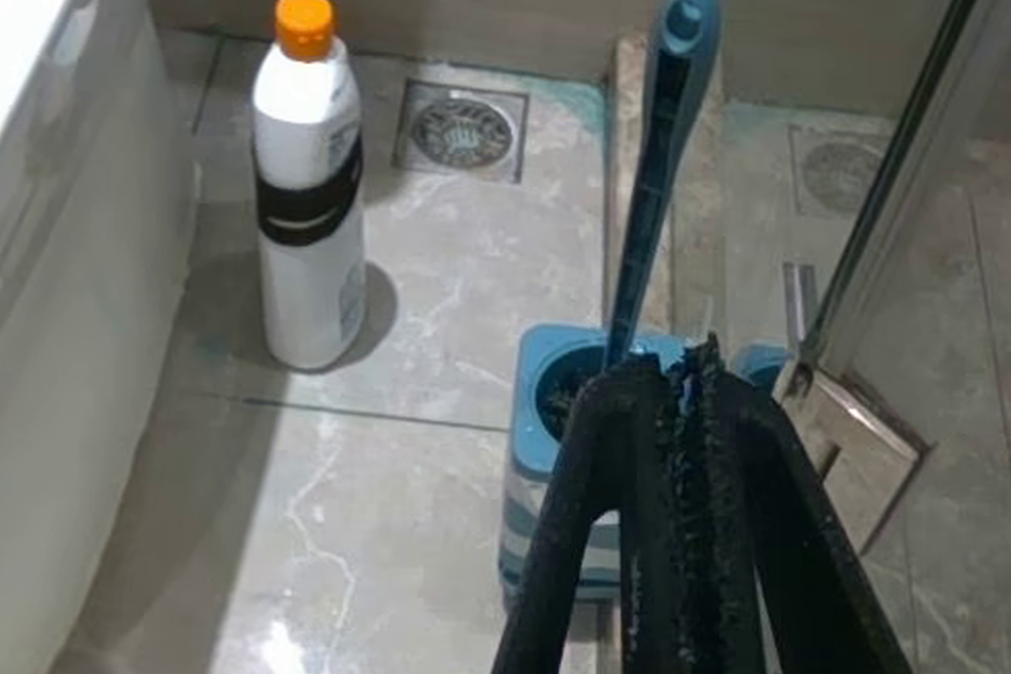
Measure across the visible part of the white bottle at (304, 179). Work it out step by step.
Real size ≈ 5.8 cm
Opposite edges: (258, 180), (361, 178)
Size in pixels = √((361 − 258)² + (180 − 178)²) = 103 px
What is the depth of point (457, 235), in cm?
91.9
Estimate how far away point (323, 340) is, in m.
0.808
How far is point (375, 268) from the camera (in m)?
0.896
